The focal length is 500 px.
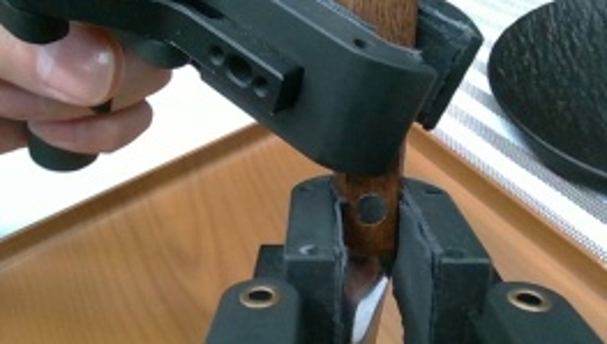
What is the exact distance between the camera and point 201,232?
26.5 cm

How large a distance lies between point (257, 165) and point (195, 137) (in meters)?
0.06

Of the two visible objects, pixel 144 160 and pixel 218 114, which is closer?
pixel 144 160

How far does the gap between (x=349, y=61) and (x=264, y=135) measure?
0.774 feet

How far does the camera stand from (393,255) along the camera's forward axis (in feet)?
0.30

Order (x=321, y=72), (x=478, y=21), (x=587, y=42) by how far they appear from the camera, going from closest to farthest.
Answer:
(x=321, y=72) → (x=587, y=42) → (x=478, y=21)

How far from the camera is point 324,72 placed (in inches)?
3.25

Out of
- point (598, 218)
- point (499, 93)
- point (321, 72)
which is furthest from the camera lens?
point (499, 93)

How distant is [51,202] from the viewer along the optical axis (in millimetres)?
307

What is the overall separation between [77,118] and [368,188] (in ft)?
0.40

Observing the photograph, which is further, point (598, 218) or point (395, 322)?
point (598, 218)

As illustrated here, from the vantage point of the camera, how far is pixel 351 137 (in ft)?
0.28

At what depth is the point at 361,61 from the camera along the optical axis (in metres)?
0.08

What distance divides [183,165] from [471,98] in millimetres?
183

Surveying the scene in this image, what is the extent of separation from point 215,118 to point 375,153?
26.7cm

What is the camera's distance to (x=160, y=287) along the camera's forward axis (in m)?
0.24

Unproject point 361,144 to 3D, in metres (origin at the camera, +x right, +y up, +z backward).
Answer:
(0.010, 0.005, -0.087)

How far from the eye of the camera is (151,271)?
0.820ft

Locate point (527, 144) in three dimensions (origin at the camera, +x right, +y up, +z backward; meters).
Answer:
(0.126, 0.015, -0.278)

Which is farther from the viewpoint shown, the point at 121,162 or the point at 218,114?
the point at 218,114

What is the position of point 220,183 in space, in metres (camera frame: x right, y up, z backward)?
(-0.048, -0.007, -0.290)

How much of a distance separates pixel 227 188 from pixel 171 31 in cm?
19.8

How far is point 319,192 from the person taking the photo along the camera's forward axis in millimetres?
90
